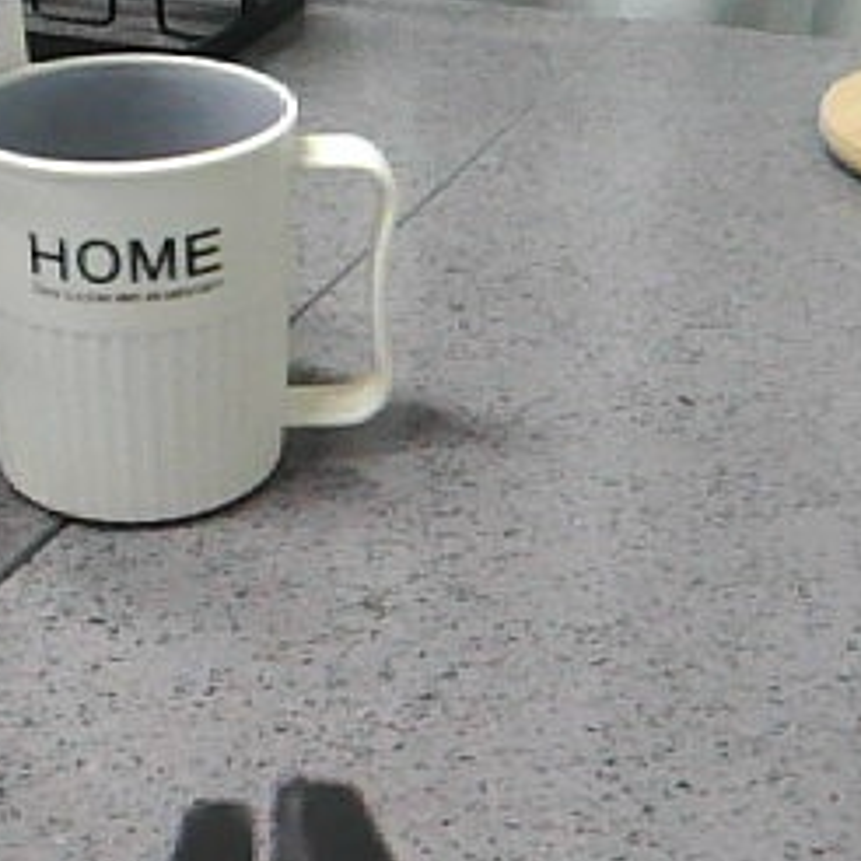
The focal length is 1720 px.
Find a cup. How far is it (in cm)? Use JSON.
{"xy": [127, 180], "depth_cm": 37.5}
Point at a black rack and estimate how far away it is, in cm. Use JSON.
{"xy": [89, 5], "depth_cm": 81.2}
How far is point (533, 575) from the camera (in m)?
0.406
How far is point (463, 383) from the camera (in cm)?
49.0
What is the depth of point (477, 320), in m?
0.525
